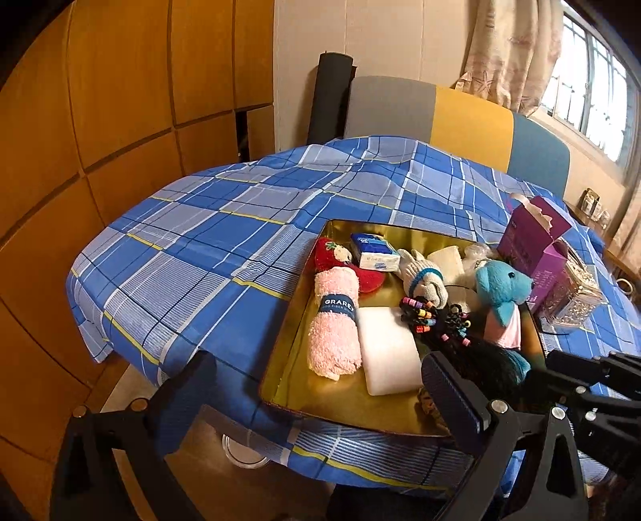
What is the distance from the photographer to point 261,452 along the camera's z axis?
203 mm

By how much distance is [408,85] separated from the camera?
77.4 centimetres

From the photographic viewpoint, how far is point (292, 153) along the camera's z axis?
2.429 ft

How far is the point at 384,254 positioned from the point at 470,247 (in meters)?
0.14

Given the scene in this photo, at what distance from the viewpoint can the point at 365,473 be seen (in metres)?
0.17

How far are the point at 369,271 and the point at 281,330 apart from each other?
148 mm

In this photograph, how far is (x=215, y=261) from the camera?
1.189 feet

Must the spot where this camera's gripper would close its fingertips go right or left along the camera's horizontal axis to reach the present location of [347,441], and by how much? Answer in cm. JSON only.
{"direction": "right", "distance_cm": 2.6}

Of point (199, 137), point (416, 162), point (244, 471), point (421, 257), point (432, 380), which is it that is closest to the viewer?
point (432, 380)

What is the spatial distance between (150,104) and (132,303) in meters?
0.70

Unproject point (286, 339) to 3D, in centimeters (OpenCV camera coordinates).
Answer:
(-3.0, 5.7, 22.7)

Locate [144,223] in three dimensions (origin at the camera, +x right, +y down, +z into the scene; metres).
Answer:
(-0.411, -0.134, 0.464)

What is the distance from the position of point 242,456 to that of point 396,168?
0.86 m

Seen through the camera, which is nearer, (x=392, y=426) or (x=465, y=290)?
(x=392, y=426)

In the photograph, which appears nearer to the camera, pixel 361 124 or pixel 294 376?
pixel 294 376

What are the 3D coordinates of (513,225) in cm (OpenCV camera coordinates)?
(29.0, -8.0, 27.4)

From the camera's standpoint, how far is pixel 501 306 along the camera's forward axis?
0.681ft

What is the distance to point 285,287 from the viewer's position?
0.33m

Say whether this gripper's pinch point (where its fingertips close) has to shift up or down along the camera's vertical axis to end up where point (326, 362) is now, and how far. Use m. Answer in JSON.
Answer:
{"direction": "down", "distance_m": 0.038}

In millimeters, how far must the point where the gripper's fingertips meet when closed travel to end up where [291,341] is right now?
124

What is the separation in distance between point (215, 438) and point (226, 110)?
1.27m

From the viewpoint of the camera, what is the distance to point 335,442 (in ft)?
0.60

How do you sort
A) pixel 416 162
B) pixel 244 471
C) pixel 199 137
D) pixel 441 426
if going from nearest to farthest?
pixel 441 426 → pixel 244 471 → pixel 416 162 → pixel 199 137

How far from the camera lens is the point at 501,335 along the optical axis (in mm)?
203

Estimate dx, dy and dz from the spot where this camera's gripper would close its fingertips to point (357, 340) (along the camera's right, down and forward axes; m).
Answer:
(0.039, 0.024, 0.102)

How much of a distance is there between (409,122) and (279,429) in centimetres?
112.6

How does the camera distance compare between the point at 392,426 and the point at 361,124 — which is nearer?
the point at 392,426
